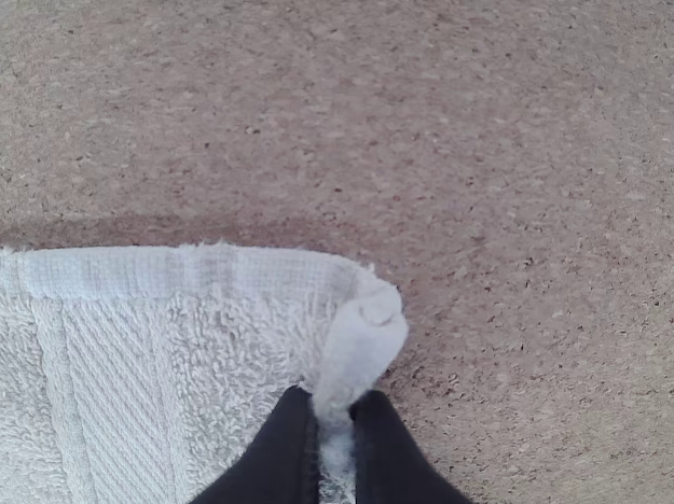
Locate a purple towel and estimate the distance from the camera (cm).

This photo doesn't show any purple towel.

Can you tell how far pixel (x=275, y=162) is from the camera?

Pixel (x=275, y=162) sits about 9.5 centimeters away.

